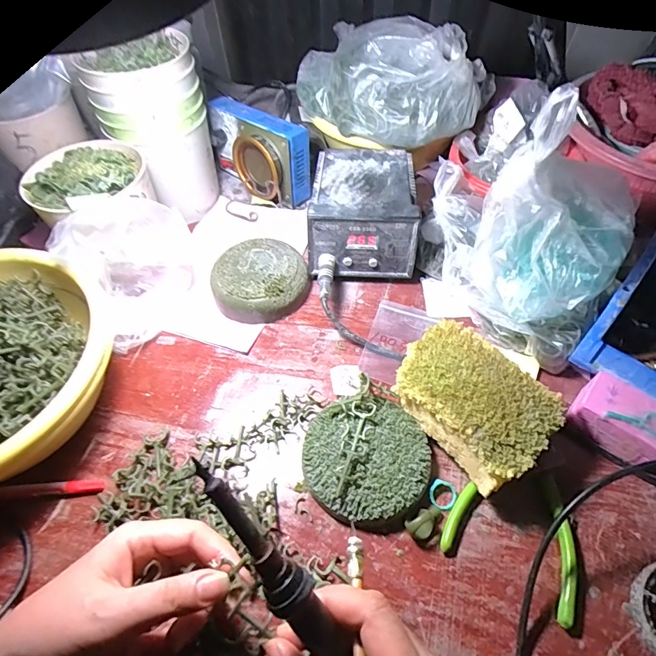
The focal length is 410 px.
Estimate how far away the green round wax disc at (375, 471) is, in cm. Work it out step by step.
Edges: (369, 393), (369, 531)
Actual size ~ 11.5 cm
Apparent size = 531 - 393 = 138 px
Depth = focal length * actual size / apparent size = 410 * 11.5 / 138 = 34.2 cm
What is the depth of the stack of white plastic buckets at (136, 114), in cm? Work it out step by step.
Edges: (137, 39), (189, 224)
Actual size ~ 22.5 cm
Apparent size = sqrt((189 - 137)**2 + (224 - 39)**2) = 192 px
Depth = focal length * actual size / apparent size = 410 * 22.5 / 192 = 48.0 cm
